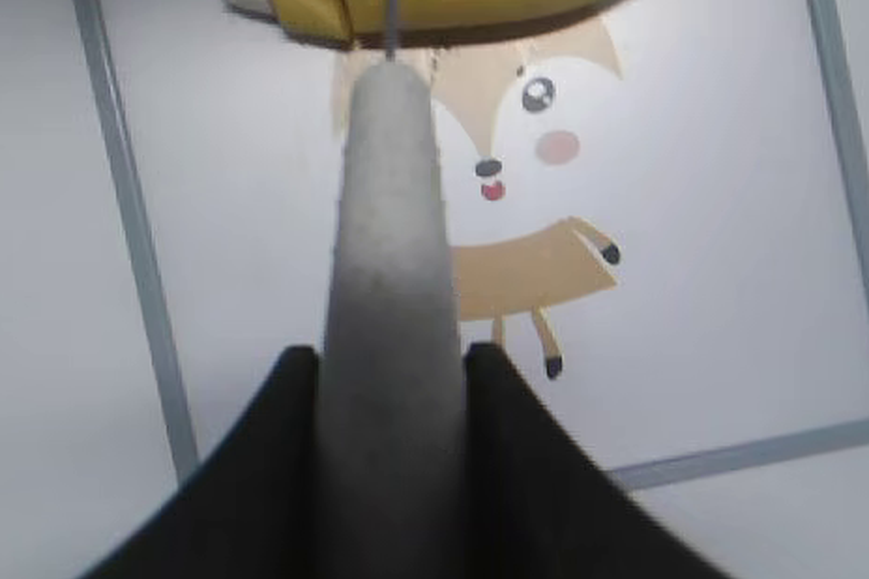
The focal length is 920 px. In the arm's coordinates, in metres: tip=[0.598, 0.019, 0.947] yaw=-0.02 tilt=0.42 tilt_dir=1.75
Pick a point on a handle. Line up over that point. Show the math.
Handle: pixel (397, 298)
Where the gripper would land: (395, 417)
Error right in the picture ≈ 0.002 m
Error up in the picture ≈ 0.017 m
Picture right, in the arm's axes = (cos(yaw), sin(yaw)) = (cos(-0.02), sin(-0.02)) = (1.000, -0.020)
Picture up, in the arm's axes = (-sin(yaw), cos(yaw)) = (0.020, 1.000)
Move = error right × picture right + error up × picture up = 0.002 × (1.000, -0.020) + 0.017 × (0.020, 1.000) = (0.002, 0.017) m
Goal = tip + move = (0.598, 0.019) + (0.002, 0.017) = (0.600, 0.036) m
Distance to move = √(0.002² + 0.017²) = 0.017 m
Lined up already (within 0.02 m)? 0.017 < 0.02, so yes
